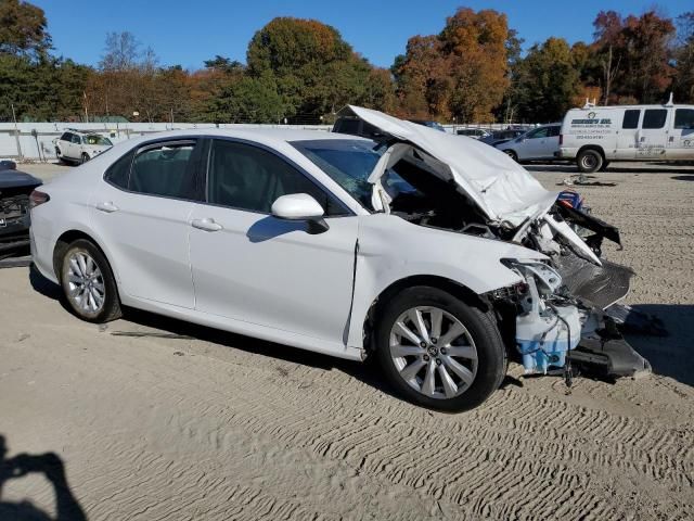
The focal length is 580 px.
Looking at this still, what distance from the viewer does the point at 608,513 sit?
257 cm

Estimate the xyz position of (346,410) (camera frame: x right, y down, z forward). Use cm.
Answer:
(0, 90, 348)

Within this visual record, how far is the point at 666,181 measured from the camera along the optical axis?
589 inches

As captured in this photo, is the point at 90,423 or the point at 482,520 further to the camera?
the point at 90,423

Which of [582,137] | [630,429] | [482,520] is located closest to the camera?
[482,520]

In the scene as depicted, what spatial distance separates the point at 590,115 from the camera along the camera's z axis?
18.1m

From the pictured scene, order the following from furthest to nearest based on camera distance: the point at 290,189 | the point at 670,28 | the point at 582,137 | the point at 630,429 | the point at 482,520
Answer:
1. the point at 670,28
2. the point at 582,137
3. the point at 290,189
4. the point at 630,429
5. the point at 482,520

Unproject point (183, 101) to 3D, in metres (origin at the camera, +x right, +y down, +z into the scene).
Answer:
(-14.32, -13.94, 51.00)

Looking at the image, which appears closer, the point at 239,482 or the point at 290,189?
the point at 239,482

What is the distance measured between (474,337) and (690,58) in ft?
184

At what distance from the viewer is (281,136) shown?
13.5 ft

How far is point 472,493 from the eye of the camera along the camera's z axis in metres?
2.74

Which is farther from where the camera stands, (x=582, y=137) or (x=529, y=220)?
(x=582, y=137)

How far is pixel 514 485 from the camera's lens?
2.78 meters

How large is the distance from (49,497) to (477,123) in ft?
210

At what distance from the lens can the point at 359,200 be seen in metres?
3.66

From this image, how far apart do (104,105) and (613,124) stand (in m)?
43.9

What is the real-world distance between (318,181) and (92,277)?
2.31 m

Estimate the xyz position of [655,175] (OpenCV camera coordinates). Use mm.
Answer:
(8982, -2478, 16922)

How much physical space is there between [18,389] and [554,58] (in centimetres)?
8122

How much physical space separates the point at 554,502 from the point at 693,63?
184 ft

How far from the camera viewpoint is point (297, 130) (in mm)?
4496

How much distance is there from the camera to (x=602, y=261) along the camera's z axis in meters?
4.39
